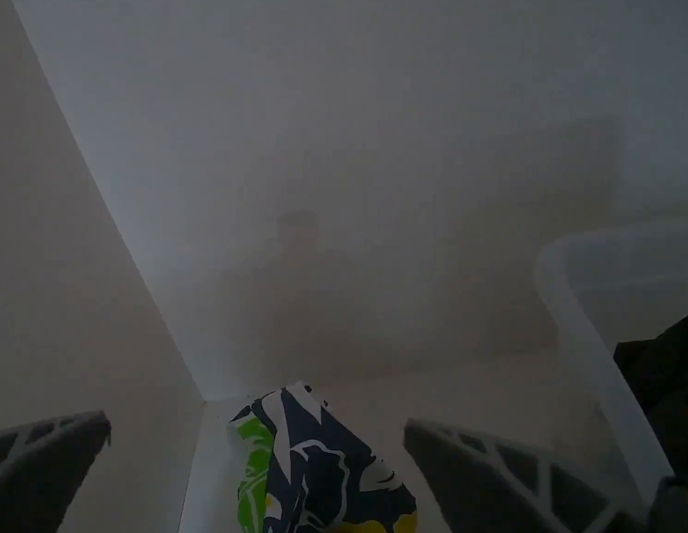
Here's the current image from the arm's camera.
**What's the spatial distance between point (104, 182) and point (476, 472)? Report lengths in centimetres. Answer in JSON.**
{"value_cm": 41.6}

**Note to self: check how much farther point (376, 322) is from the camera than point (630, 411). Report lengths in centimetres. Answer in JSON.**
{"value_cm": 30.0}

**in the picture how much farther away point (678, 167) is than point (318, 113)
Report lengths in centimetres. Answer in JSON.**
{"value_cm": 6.1}

